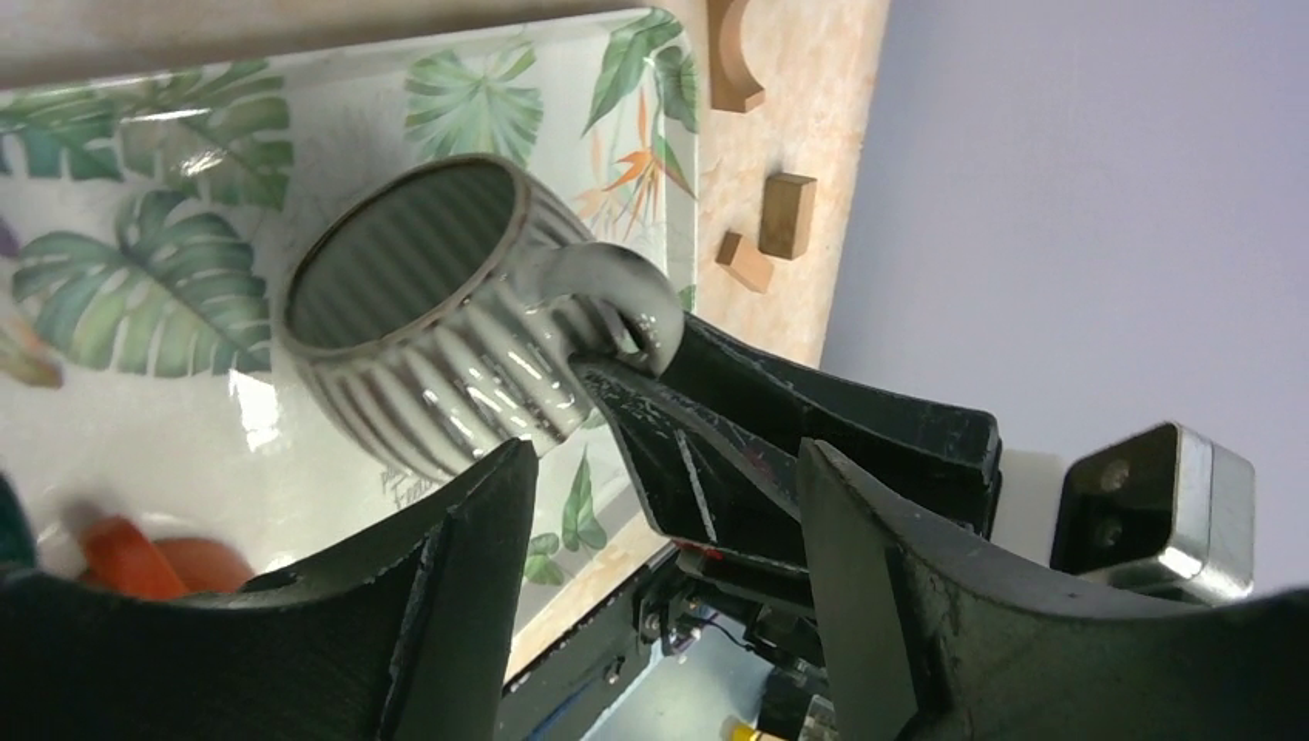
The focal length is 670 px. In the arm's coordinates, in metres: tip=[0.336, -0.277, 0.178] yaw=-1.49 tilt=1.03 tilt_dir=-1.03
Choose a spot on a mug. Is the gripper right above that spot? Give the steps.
Mug: at (411, 261)
Where the gripper would land: (483, 386)
Error right in the picture: about 0.023 m (measured parallel to the ground, though from here the point appears left of the landing spot)
Error up in the picture: about 0.019 m
Picture right, in the arm's axes = (cos(yaw), sin(yaw)) = (cos(-1.49), sin(-1.49)) = (0.081, -0.997)
Picture up, in the arm's axes = (-sin(yaw), cos(yaw)) = (0.997, 0.081)
Move = error right * picture right + error up * picture up = 0.023 * (0.081, -0.997) + 0.019 * (0.997, 0.081) = (0.021, -0.021) m
Target = tip + move = (0.336, -0.277) + (0.021, -0.021) = (0.357, -0.298) m
Length of the move = sqrt(0.021^2 + (-0.021)^2) = 0.030 m
Lined up (within 0.02 m)? 0.030 >= 0.02, so no
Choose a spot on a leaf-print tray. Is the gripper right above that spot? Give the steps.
Leaf-print tray: at (184, 170)
Where the gripper would land: (483, 386)
Error right in the picture: about -0.019 m
Error up in the picture: about 0.050 m
Picture right, in the arm's axes = (cos(yaw), sin(yaw)) = (cos(-1.49), sin(-1.49)) = (0.081, -0.997)
Picture up, in the arm's axes = (-sin(yaw), cos(yaw)) = (0.997, 0.081)
Move = error right * picture right + error up * picture up = -0.019 * (0.081, -0.997) + 0.050 * (0.997, 0.081) = (0.048, 0.023) m
Target = tip + move = (0.336, -0.277) + (0.048, 0.023) = (0.384, -0.254) m
Length of the move = sqrt(0.048^2 + 0.023^2) = 0.053 m
Lined up (within 0.02 m)? 0.053 >= 0.02, so no
